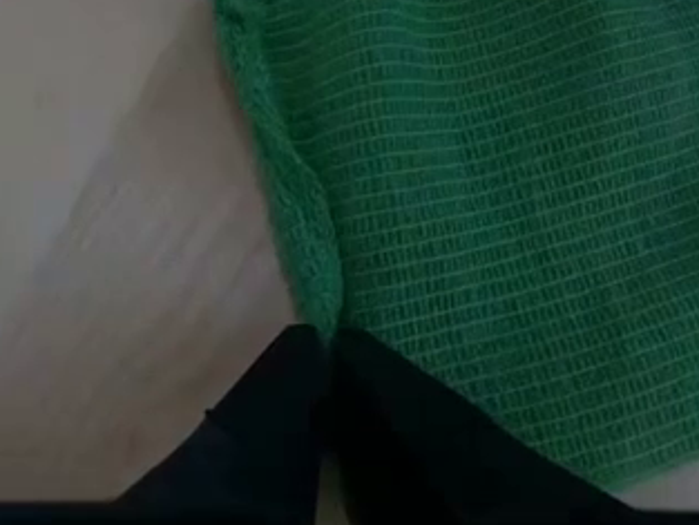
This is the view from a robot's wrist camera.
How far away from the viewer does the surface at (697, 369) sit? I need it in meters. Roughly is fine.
0.12 meters
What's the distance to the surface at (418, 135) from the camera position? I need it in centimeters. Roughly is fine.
12 centimeters
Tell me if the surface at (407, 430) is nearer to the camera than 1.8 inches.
no
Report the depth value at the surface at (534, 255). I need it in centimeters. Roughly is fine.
12 centimeters
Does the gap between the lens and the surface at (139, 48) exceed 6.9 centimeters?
yes
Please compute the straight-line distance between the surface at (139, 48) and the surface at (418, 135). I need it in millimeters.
48 millimeters
